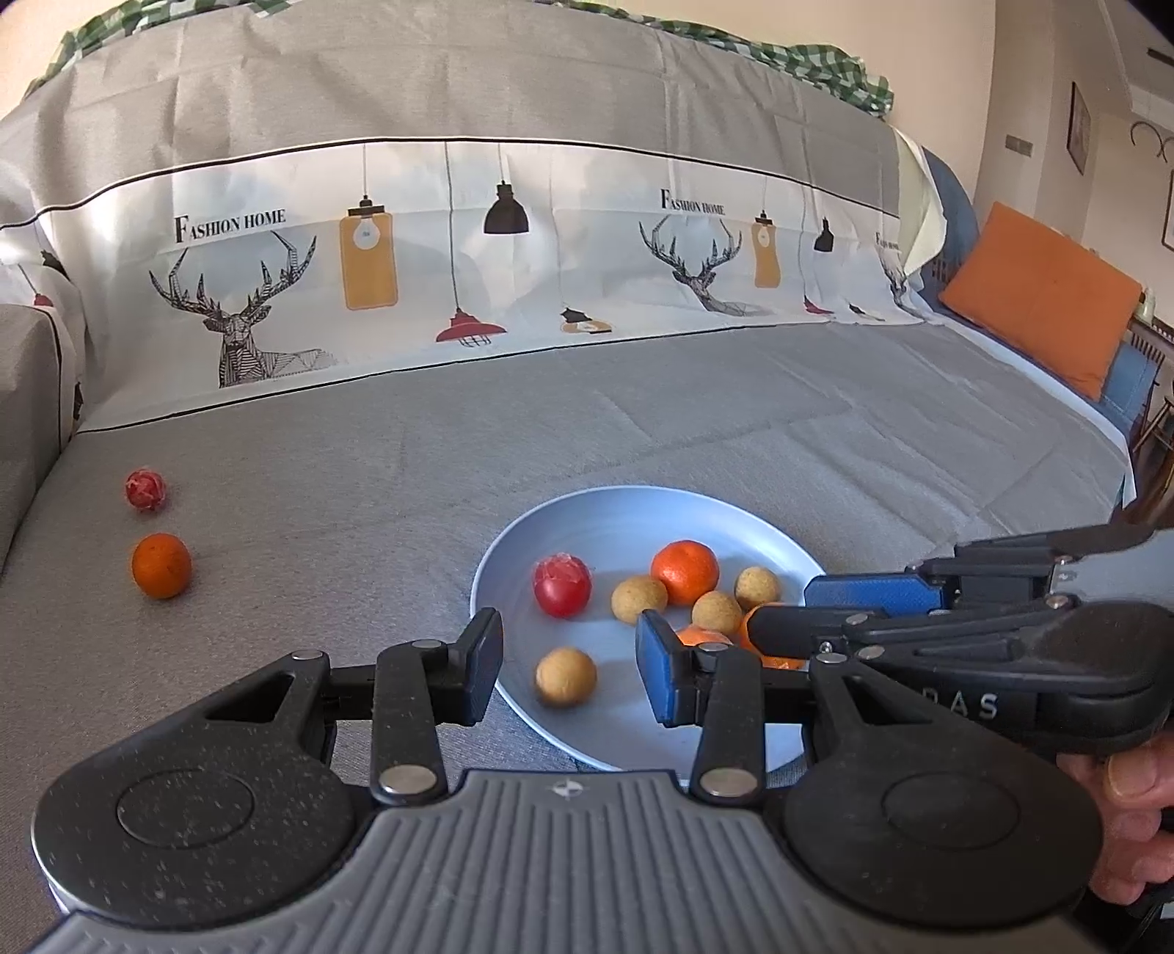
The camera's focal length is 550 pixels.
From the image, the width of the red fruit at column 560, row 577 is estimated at 0.030 metres.
